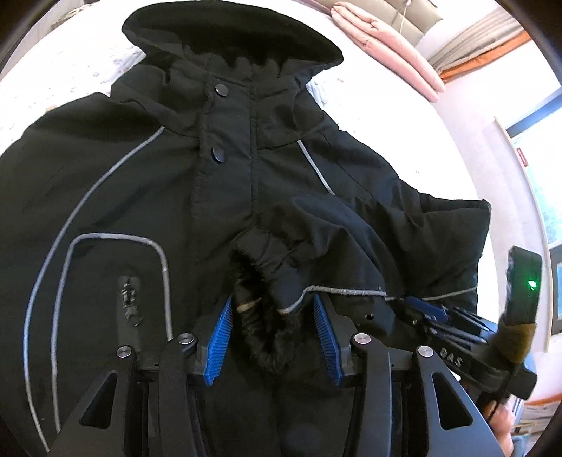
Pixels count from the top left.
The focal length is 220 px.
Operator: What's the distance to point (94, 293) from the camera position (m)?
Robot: 0.086 m
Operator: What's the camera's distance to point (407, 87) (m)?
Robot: 0.589 m
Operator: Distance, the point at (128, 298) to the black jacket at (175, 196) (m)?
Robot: 0.066 m
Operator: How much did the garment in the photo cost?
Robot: The photo doesn't show its price, so I can't tell.
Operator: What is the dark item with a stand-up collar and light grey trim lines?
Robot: A black jacket
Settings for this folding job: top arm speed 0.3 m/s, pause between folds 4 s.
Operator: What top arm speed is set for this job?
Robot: The top arm speed is set to 0.3 m/s.
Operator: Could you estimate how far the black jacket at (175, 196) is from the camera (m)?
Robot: 0.119 m
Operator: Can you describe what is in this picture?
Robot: A black jacket with grey piping lies spread out on a white surface, with one sleeve folded over its front and black and blue gripper parts in the foreground.
